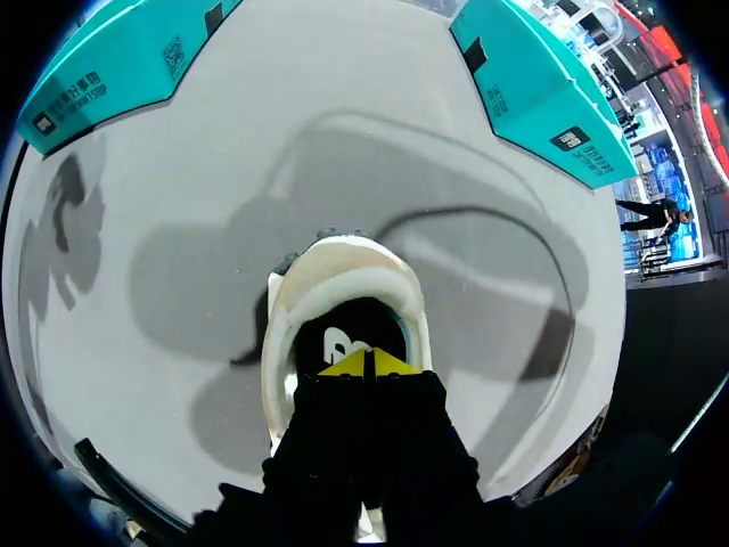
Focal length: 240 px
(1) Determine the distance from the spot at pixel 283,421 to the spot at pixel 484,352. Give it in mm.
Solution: 208 mm
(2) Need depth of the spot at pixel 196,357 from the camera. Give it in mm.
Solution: 147 mm
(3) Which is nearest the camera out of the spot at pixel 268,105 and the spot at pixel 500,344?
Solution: The spot at pixel 268,105
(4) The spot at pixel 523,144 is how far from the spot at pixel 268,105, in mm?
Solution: 328 mm
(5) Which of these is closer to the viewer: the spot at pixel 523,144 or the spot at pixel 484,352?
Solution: The spot at pixel 484,352
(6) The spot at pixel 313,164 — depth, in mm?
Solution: 190 mm
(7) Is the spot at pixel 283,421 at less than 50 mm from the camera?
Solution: No
